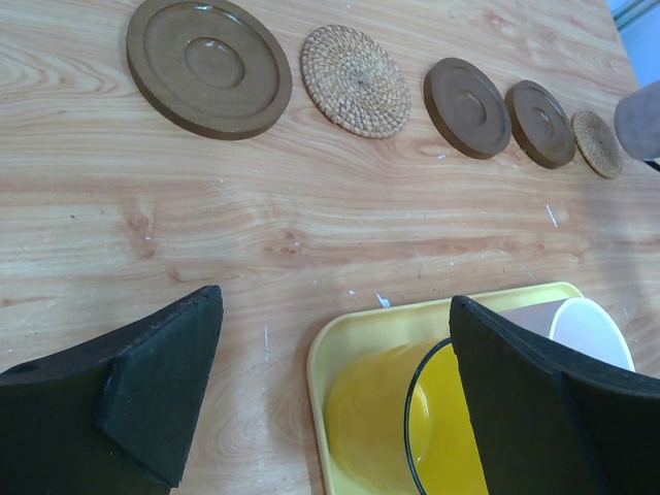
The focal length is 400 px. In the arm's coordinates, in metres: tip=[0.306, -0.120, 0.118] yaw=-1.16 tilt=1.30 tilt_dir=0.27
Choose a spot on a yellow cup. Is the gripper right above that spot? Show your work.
Yellow cup: at (399, 433)
Spot straight below the gripper: (250, 342)
Error right in the image ~ 0.048 m
Error up in the image ~ -0.046 m
Image right, in the arm's axes = (cos(yaw), sin(yaw)) = (cos(-1.16), sin(-1.16)) = (0.399, -0.917)
Image up, in the arm's axes = (-sin(yaw), cos(yaw)) = (0.917, 0.399)
Move = error right * image right + error up * image up = 0.048 * (0.399, -0.917) + (-0.046) * (0.917, 0.399) = (-0.023, -0.062) m
Goal = tip + move = (0.306, -0.120) + (-0.023, -0.062) = (0.283, -0.182) m
Distance to move = sqrt((-0.023)**2 + (-0.062)**2) = 0.066 m
Lined up (within 0.02 m)? 0.066 >= 0.02, so no
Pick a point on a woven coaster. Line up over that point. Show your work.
Woven coaster: at (356, 85)
Spot straight below the gripper: (250, 342)
Error right in the image ~ 0.061 m
Error up in the image ~ 0.218 m
Image right, in the arm's axes = (cos(yaw), sin(yaw)) = (cos(-1.16), sin(-1.16)) = (0.399, -0.917)
Image up, in the arm's axes = (-sin(yaw), cos(yaw)) = (0.917, 0.399)
Move = error right * image right + error up * image up = 0.061 * (0.399, -0.917) + 0.218 * (0.917, 0.399) = (0.224, 0.031) m
Goal = tip + move = (0.306, -0.120) + (0.224, 0.031) = (0.530, -0.089) m
Distance to move = sqrt(0.224**2 + 0.031**2) = 0.226 m
Lined up before the move (within 0.02 m)? 0.226 >= 0.02, so no
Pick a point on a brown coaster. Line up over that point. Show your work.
Brown coaster: at (207, 64)
Spot straight below the gripper: (250, 342)
Error right in the image ~ -0.055 m
Error up in the image ~ 0.179 m
Image right, in the arm's axes = (cos(yaw), sin(yaw)) = (cos(-1.16), sin(-1.16)) = (0.399, -0.917)
Image up, in the arm's axes = (-sin(yaw), cos(yaw)) = (0.917, 0.399)
Move = error right * image right + error up * image up = -0.055 * (0.399, -0.917) + 0.179 * (0.917, 0.399) = (0.142, 0.122) m
Goal = tip + move = (0.306, -0.120) + (0.142, 0.122) = (0.448, 0.002) m
Distance to move = sqrt(0.142**2 + 0.122**2) = 0.187 m
Lined up before the move (within 0.02 m)? 0.187 >= 0.02, so no
